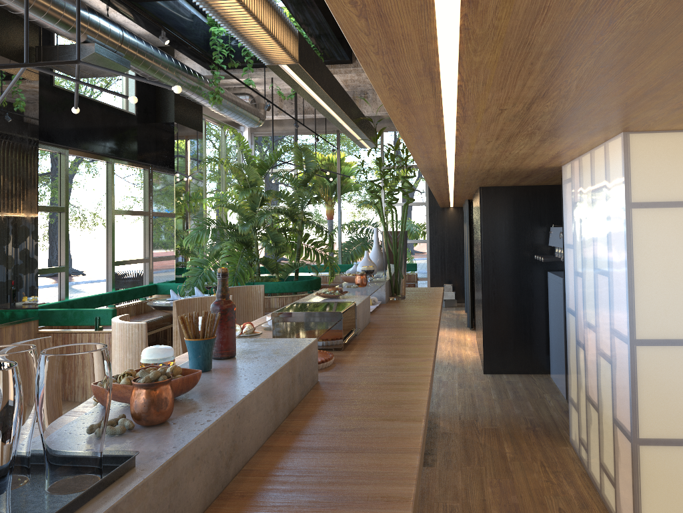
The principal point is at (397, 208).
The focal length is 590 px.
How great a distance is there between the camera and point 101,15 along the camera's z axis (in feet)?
19.8

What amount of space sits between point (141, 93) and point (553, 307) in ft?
21.4

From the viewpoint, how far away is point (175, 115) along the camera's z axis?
903cm

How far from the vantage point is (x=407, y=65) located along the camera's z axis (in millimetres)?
1608

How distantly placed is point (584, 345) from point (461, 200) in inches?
226

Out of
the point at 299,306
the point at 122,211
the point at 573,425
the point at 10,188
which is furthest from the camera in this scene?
the point at 122,211

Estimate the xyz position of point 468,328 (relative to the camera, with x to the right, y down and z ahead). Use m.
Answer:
(1.11, 1.88, 9.28)

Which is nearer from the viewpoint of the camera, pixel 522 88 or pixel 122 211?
pixel 522 88

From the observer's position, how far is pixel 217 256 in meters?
9.11

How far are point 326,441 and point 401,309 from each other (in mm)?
2438

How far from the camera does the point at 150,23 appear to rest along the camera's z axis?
694cm

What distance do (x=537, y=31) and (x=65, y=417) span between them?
118 centimetres

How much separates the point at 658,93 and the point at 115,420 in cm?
186

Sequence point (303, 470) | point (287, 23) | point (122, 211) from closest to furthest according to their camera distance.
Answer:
1. point (303, 470)
2. point (287, 23)
3. point (122, 211)

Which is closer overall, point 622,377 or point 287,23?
point 287,23

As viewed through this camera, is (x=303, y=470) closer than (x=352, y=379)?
Yes

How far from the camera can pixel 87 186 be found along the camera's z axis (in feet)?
24.7

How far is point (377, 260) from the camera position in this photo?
14.9ft

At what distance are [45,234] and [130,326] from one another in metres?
4.45

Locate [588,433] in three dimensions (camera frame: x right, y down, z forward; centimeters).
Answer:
(120, 141, 373)

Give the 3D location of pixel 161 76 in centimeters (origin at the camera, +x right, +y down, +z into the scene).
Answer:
(-294, -165, 737)

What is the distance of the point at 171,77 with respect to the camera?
7558 mm

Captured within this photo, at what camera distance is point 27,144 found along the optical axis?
5.86 m
